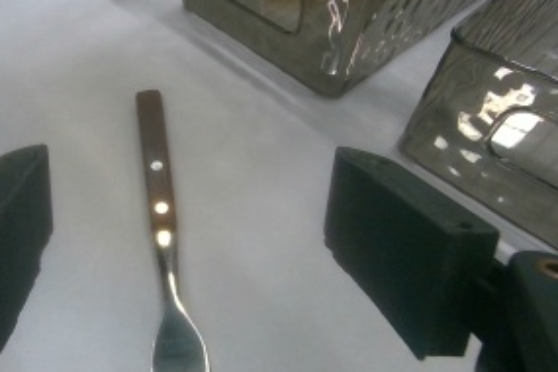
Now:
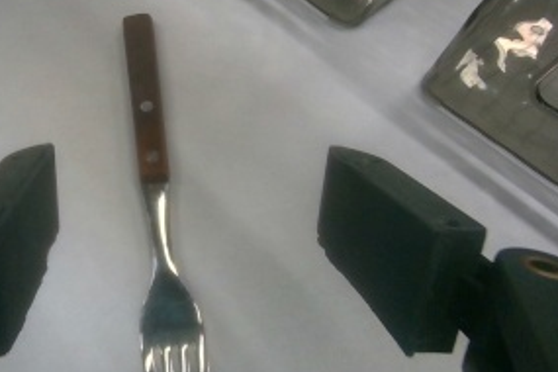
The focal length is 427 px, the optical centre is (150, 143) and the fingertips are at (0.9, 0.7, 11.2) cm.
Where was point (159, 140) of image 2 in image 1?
[169, 193]
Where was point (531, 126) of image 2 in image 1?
[496, 179]
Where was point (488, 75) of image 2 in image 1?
[451, 137]
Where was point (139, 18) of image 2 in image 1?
[150, 93]
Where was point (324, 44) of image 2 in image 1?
[311, 113]
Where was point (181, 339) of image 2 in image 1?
[188, 371]
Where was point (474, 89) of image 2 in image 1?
[442, 149]
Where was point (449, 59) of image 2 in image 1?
[418, 124]
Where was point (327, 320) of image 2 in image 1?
[327, 355]
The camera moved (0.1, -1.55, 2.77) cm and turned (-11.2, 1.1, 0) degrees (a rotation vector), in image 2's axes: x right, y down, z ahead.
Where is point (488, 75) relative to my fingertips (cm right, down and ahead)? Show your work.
Same point in image 1: (451, 137)
Lens distortion: small
Corrected for the turn = (451, 137) rotated by (11.2, -1.1, 0) degrees = (445, 53)
Shift in x = 445 - 488 = -43 px
Pixels from centre = 445 - 150 = 295 px
Depth = (focal length * move right - pixels from centre * move ahead) / shift = (427 * 0.1 - 295 * 2.77) / (-43) = (42.7 - 817.15) / (-43) = -774.45 / (-43) = 18.0 cm
Right of the camera ~ 14.4 cm
Down from the camera ~ -2.9 cm
From the fingertips = (right, down, depth) - fingertips = (14.4, -2.9, 18.0) - (0.9, 0.7, 11.2) = (13.5, -3.6, 6.8) cm
Between the fingers? no
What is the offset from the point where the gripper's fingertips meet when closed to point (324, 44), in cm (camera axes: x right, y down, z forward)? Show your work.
Same point in image 1: (311, 113)
Lens distortion: small
Corrected for the turn = (311, 113) rotated by (11.2, -1.1, 0) degrees = (307, 27)
Shift in x = 307 - 324 = -17 px
Pixels from centre = 307 - 150 = 157 px
Depth = (focal length * move right - pixels from centre * move ahead) / shift = (427 * 0.1 - 157 * 2.77) / (-17) = (42.7 - 434.89) / (-17) = -392.19 / (-17) = 23.1 cm
Right of the camera = (x - centre x) * depth / focal length = (324 - 150) * 23.1 / 427 = 9.4 cm
Down from the camera = (y - centre y) * depth / focal length = (44 - 143) * 23.1 / 427 = -5.4 cm
From the fingertips = (right, down, depth) - fingertips = (9.4, -5.4, 23.1) - (0.9, 0.7, 11.2) = (8.5, -6.1, 11.9) cm
Between the fingers? no
